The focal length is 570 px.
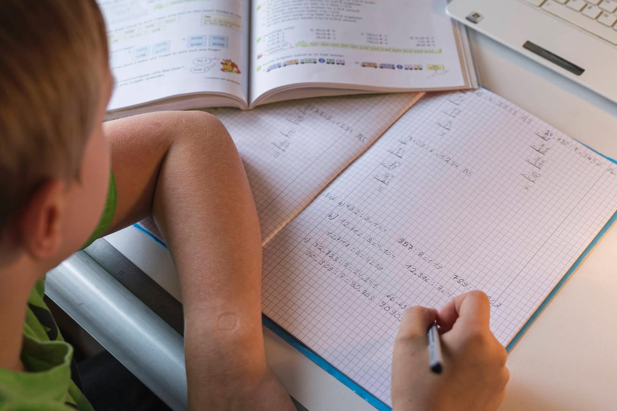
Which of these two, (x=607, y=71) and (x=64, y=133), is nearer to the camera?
(x=64, y=133)

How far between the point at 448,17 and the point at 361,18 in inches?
5.3

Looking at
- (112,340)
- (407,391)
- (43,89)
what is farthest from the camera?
(112,340)

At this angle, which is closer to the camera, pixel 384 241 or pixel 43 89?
pixel 43 89

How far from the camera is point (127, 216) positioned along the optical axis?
0.67 meters

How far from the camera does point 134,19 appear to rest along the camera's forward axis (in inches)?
34.4

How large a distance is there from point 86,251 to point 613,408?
58cm

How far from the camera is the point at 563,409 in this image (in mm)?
531

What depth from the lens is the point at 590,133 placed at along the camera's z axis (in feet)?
2.39

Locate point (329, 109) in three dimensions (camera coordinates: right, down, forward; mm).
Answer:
(29, -131, 779)

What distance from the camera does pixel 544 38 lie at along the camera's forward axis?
0.80 meters

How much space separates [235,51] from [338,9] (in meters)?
0.17

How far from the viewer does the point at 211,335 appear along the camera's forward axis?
1.88 ft

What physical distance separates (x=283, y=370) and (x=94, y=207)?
0.25 metres

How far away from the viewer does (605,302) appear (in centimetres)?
59

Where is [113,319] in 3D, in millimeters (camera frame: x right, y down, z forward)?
(-206, 121, 614)

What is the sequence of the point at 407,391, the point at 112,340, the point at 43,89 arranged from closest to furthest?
the point at 43,89 < the point at 407,391 < the point at 112,340

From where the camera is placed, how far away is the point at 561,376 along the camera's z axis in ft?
1.80

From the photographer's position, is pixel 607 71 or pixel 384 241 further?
pixel 607 71

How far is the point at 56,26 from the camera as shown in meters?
0.35

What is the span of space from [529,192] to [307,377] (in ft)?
1.12

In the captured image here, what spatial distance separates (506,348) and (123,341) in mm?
393

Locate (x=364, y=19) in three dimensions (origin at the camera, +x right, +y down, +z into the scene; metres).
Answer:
(0.08, -0.27, 0.85)
